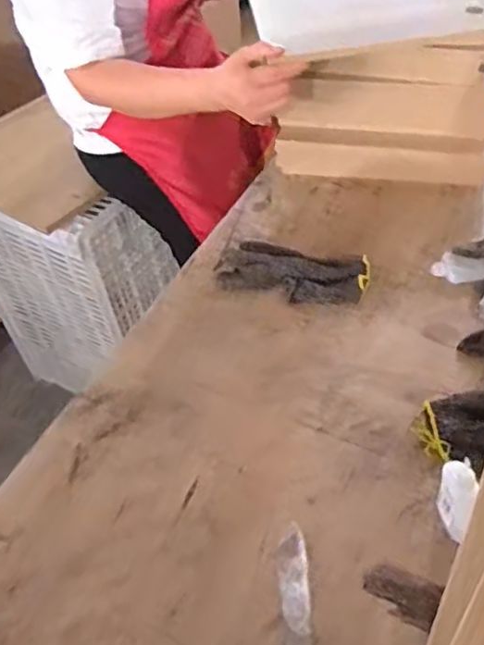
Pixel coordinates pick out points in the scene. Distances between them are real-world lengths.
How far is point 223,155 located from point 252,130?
2.87 inches

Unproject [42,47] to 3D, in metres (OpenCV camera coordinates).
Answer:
(-0.330, -0.457, 1.010)

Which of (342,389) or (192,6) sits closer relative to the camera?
(342,389)

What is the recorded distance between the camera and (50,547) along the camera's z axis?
0.591 meters

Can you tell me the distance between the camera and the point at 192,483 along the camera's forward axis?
618 mm

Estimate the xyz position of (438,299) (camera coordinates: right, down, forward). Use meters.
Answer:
(0.242, -0.029, 0.735)

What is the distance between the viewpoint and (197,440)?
649 mm

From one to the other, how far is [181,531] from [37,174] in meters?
0.898

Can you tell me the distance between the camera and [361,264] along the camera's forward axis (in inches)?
30.62

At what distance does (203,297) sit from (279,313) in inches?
4.02

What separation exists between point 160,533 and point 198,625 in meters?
0.090

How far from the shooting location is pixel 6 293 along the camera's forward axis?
5.018ft

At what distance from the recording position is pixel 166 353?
0.741 metres

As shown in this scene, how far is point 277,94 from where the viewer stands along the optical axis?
2.603 ft

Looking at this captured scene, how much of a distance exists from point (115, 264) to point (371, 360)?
712 millimetres

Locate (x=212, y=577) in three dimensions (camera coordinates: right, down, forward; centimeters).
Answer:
(-2.4, 22.0, 55.5)

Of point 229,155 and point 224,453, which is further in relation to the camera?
point 229,155

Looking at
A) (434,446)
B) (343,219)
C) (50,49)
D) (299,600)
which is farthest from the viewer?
(50,49)

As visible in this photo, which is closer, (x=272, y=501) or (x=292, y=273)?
(x=272, y=501)

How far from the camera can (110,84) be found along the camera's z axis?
91.9 centimetres

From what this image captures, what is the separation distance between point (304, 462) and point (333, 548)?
9.0 cm

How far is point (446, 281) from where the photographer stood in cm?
74.6

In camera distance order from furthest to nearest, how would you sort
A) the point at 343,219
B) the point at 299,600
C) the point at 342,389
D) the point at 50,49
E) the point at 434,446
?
the point at 50,49, the point at 343,219, the point at 342,389, the point at 434,446, the point at 299,600
